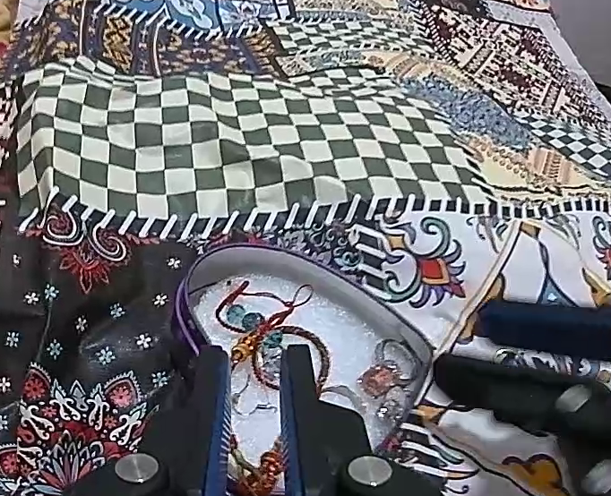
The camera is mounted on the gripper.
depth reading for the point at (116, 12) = 44.3 cm
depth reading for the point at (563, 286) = 28.0 cm
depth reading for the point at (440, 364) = 15.6 cm
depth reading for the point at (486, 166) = 32.0 cm
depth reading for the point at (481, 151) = 32.8 cm
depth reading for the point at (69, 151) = 24.0 cm
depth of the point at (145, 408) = 19.8 cm
